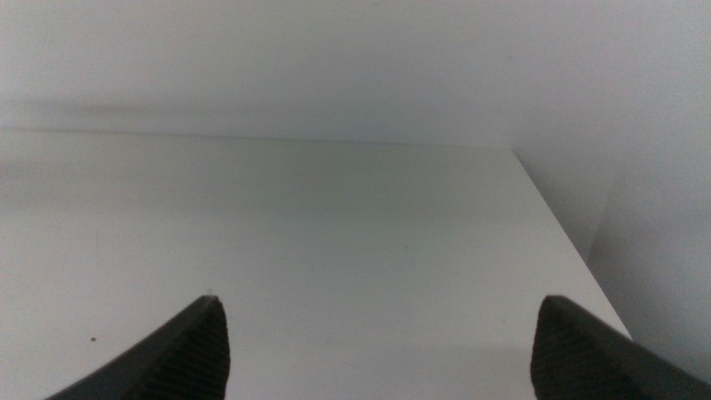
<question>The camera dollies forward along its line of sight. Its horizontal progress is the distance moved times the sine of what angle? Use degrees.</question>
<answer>61°</answer>
